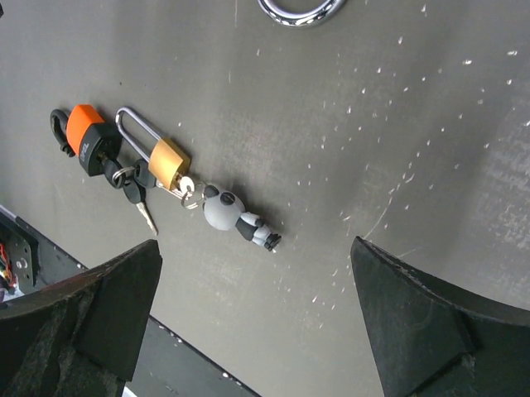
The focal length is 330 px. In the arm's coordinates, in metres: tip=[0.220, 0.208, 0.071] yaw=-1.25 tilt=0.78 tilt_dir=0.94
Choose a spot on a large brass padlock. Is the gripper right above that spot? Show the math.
Large brass padlock: at (168, 160)
Spot straight below the gripper: (307, 212)
Error right in the picture ≈ -0.101 m
Error up in the picture ≈ 0.025 m
Picture right, in the arm's axes = (cos(yaw), sin(yaw)) = (cos(-1.25), sin(-1.25)) = (0.315, -0.949)
Picture up, in the arm's axes = (-sin(yaw), cos(yaw)) = (0.949, 0.315)
Move = error right × picture right + error up × picture up = -0.101 × (0.315, -0.949) + 0.025 × (0.949, 0.315) = (-0.008, 0.104) m
New position = tip + move = (0.220, 0.208) + (-0.008, 0.104) = (0.212, 0.312) m
Distance to move = √((-0.008)² + 0.104²) = 0.104 m
Lined up (within 0.02 m)? 0.104 ≥ 0.02, so no
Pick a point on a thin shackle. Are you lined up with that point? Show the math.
Thin shackle: at (291, 20)
Spot straight below the gripper: (307, 212)
Error right in the picture ≈ -0.011 m
Error up in the picture ≈ 0.107 m
Picture right, in the arm's axes = (cos(yaw), sin(yaw)) = (cos(-1.25), sin(-1.25)) = (0.315, -0.949)
Picture up, in the arm's axes = (-sin(yaw), cos(yaw)) = (0.949, 0.315)
Move = error right × picture right + error up × picture up = -0.011 × (0.315, -0.949) + 0.107 × (0.949, 0.315) = (0.098, 0.044) m
New position = tip + move = (0.220, 0.208) + (0.098, 0.044) = (0.318, 0.252) m
Distance to move = √(0.098² + 0.044²) = 0.107 m
Lined up (within 0.02 m)? 0.107 ≥ 0.02, so no
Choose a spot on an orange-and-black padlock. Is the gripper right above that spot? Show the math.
Orange-and-black padlock: at (84, 136)
Spot straight below the gripper: (307, 212)
Error right in the picture ≈ -0.179 m
Error up in the picture ≈ 0.041 m
Picture right, in the arm's axes = (cos(yaw), sin(yaw)) = (cos(-1.25), sin(-1.25)) = (0.315, -0.949)
Picture up, in the arm's axes = (-sin(yaw), cos(yaw)) = (0.949, 0.315)
Move = error right × picture right + error up × picture up = -0.179 × (0.315, -0.949) + 0.041 × (0.949, 0.315) = (-0.017, 0.183) m
New position = tip + move = (0.220, 0.208) + (-0.017, 0.183) = (0.203, 0.391) m
Distance to move = √((-0.017)² + 0.183²) = 0.184 m
Lined up (within 0.02 m)? 0.184 ≥ 0.02, so no
